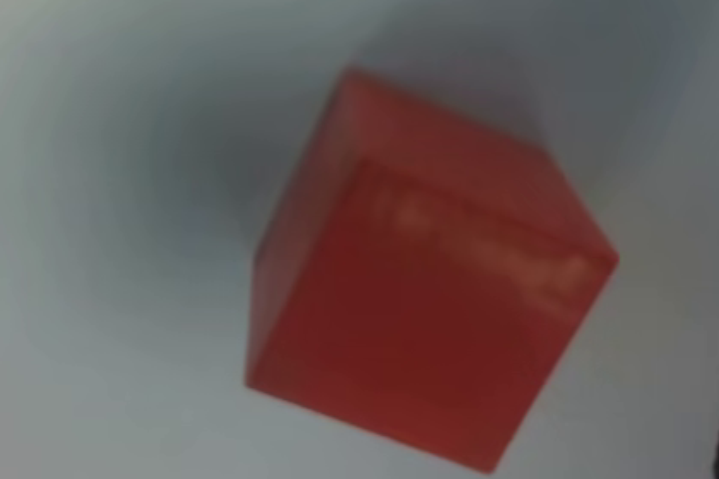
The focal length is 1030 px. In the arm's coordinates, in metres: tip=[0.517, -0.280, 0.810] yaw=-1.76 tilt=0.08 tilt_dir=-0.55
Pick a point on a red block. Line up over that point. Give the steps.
Red block: at (428, 276)
Going straight down, the gripper lands at: (316, 318)
Error right in the picture ≈ 0.015 m
Error up in the picture ≈ 0.007 m
Picture right, in the arm's axes = (cos(yaw), sin(yaw)) = (cos(-1.76), sin(-1.76)) = (-0.188, -0.982)
Picture up, in the arm's axes = (-sin(yaw), cos(yaw)) = (0.982, -0.188)
Move = error right × picture right + error up × picture up = 0.015 × (-0.188, -0.982) + 0.007 × (0.982, -0.188) = (0.004, -0.016) m
New position = tip + move = (0.517, -0.280) + (0.004, -0.016) = (0.521, -0.296) m
Length of the move = √(0.004² + (-0.016)²) = 0.016 m
Lined up already (within 0.02 m)? 0.016 < 0.02, so yes
